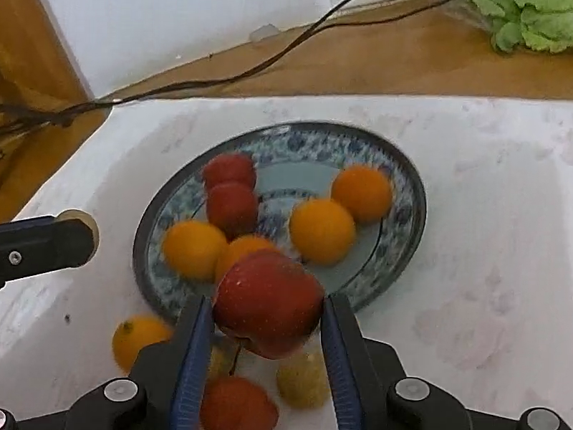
A hand reaching in from which edge of the photo is less likely to knock the yellow fruit near (x=190, y=247), right or left?
=> Right.
Suppose I flip the picture like a mirror. Where does the orange near (x=322, y=231) land relative to the yellow fruit near (x=190, y=247): left or right?
=> Left.
